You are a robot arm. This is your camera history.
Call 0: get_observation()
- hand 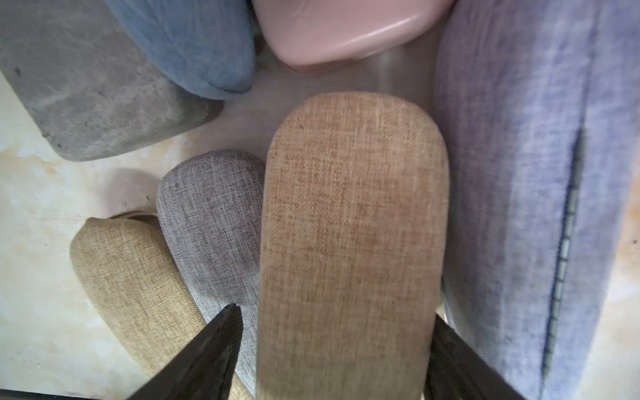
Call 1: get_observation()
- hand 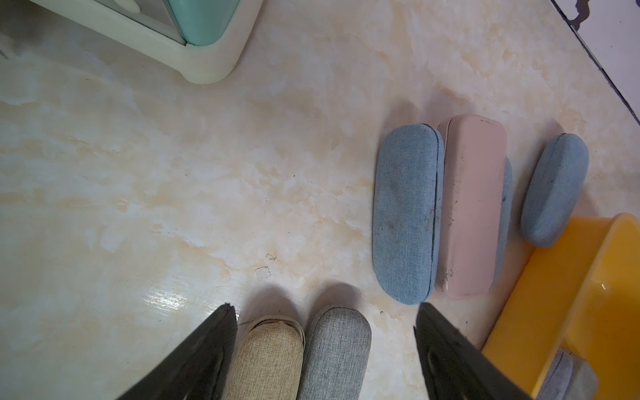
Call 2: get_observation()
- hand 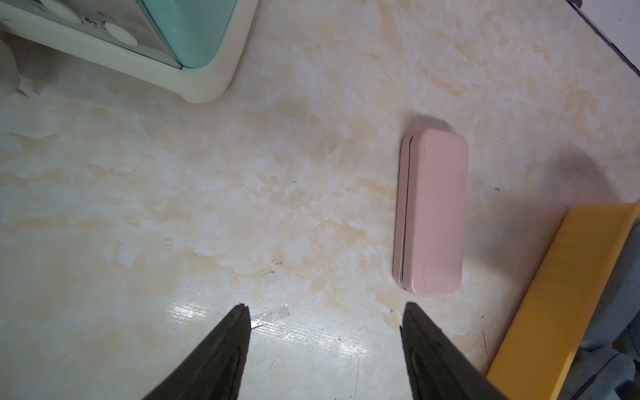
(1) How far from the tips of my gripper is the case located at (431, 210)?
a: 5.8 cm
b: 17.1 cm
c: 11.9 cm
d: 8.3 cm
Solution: b
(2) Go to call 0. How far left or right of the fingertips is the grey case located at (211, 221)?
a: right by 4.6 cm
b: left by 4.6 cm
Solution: b
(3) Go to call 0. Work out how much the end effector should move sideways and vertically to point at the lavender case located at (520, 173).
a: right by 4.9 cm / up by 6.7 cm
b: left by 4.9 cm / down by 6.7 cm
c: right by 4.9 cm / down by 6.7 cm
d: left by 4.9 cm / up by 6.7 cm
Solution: a
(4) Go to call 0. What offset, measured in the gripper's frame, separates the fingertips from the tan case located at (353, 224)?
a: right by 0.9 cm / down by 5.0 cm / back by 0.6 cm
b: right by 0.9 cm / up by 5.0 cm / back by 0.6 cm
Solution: b
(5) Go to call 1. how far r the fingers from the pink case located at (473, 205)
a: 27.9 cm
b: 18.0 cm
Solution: b
